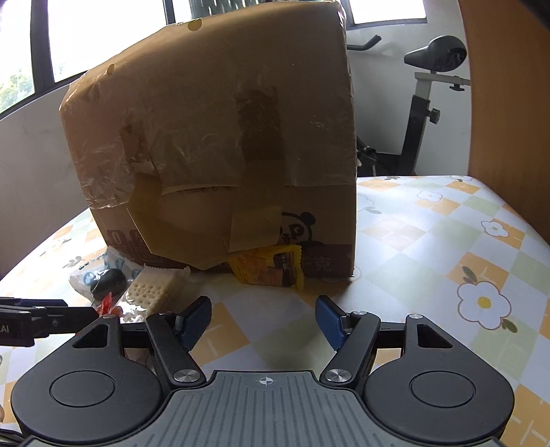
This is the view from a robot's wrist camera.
Input: Looking at this photo, is the surface at (219, 244) or the surface at (390, 356) farther from where the picture was taken?
Output: the surface at (219, 244)
Input: Tell me which of the surface at (213, 227) and the surface at (215, 347) is more distant from the lens.
Output: the surface at (213, 227)
Input: Straight-line distance, the surface at (390, 356) to the surface at (158, 207)? Round it.
Output: approx. 0.21 m
